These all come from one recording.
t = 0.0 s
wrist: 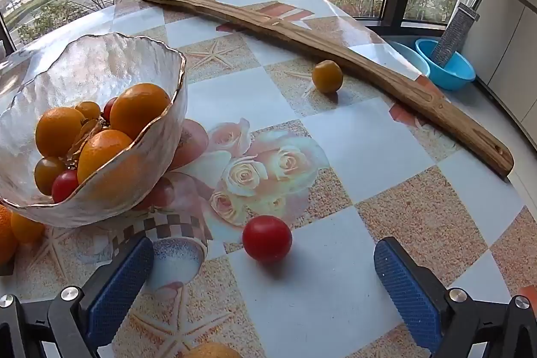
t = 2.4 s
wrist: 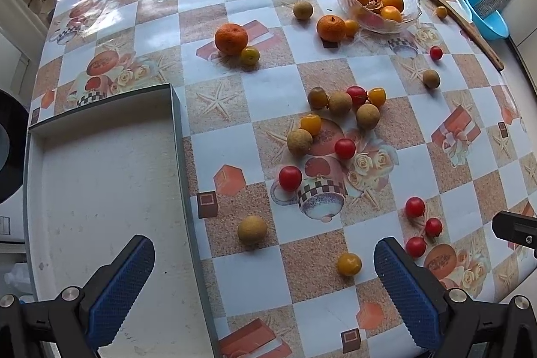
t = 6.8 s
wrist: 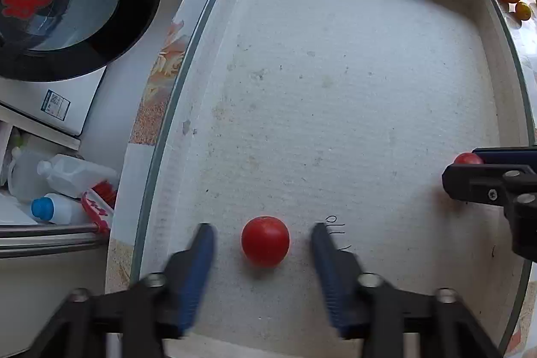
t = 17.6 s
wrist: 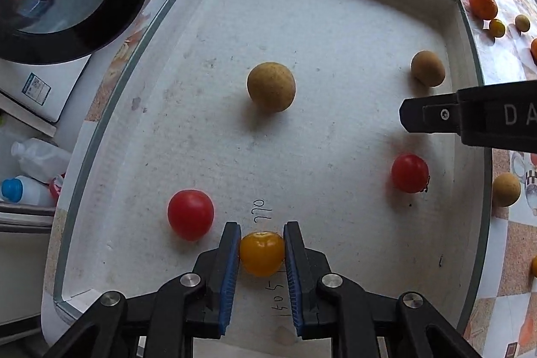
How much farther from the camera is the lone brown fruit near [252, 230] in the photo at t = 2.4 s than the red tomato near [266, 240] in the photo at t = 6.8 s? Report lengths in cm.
11.7cm
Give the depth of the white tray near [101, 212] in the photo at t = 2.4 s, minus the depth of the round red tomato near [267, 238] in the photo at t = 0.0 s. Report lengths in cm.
14.3cm
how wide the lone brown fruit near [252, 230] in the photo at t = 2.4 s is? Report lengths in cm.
2.8cm
